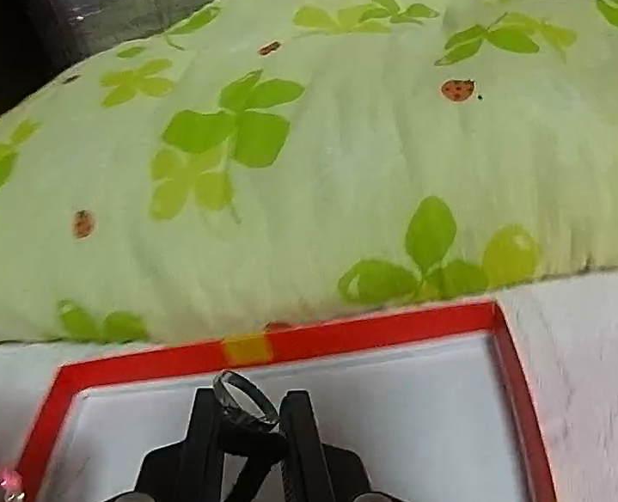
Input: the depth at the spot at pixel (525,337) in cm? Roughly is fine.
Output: 27 centimetres, roughly.
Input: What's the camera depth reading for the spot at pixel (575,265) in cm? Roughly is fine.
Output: I'd say 29 centimetres.
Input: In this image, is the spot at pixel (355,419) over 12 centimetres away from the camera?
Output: yes
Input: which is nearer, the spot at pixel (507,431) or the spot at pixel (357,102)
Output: Looks like the spot at pixel (507,431).
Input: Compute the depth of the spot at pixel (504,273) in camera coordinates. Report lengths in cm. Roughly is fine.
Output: I'd estimate 29 centimetres.
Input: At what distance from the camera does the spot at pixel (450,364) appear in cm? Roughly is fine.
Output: Approximately 26 centimetres.
